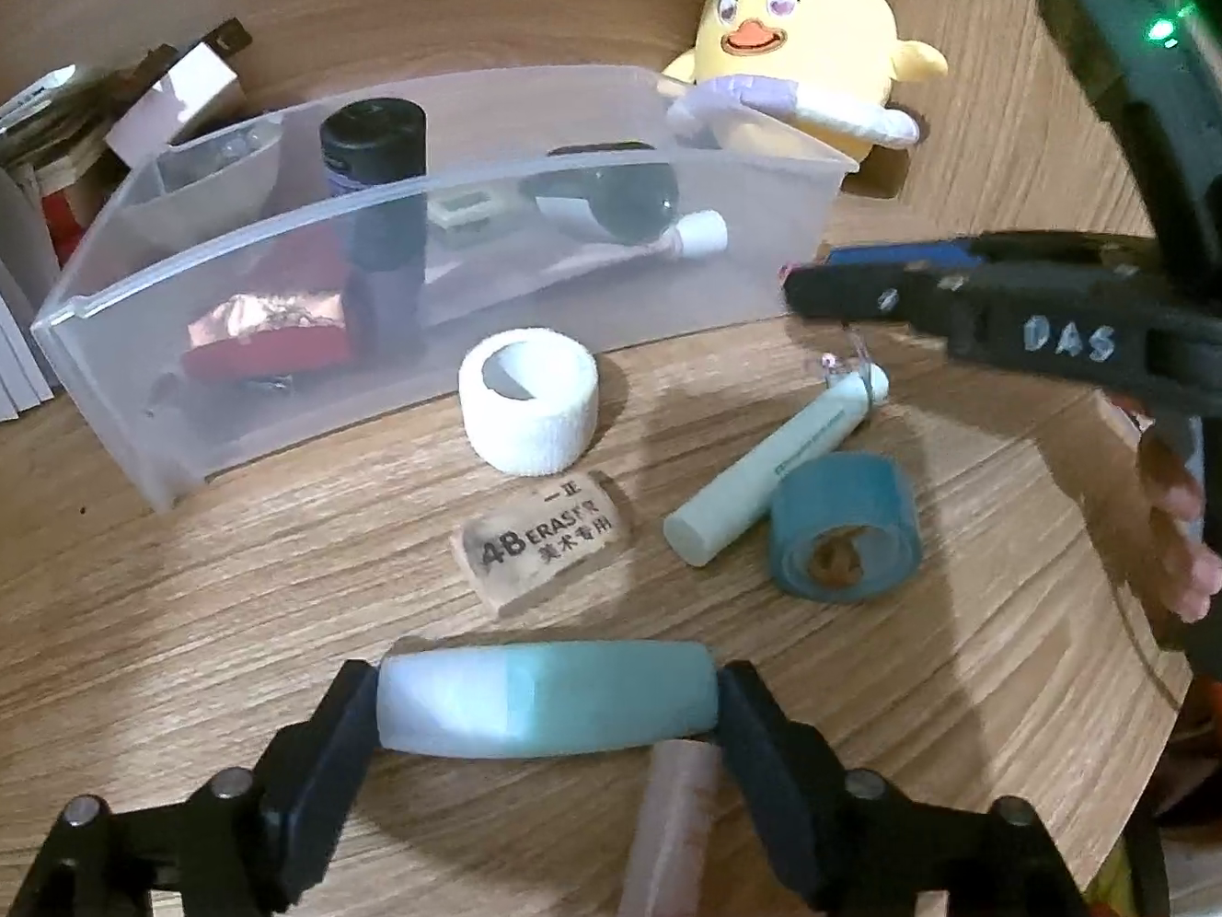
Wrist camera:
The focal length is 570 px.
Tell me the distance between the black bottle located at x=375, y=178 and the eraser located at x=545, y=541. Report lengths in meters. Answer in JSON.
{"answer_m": 0.10}
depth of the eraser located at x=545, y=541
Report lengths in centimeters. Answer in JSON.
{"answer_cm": 13}
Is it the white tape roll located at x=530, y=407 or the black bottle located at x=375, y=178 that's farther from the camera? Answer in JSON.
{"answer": "white tape roll"}
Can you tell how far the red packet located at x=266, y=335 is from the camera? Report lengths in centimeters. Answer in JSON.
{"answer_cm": 13}
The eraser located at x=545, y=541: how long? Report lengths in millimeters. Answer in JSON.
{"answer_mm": 42}
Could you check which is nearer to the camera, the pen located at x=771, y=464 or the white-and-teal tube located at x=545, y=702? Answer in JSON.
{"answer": "white-and-teal tube"}
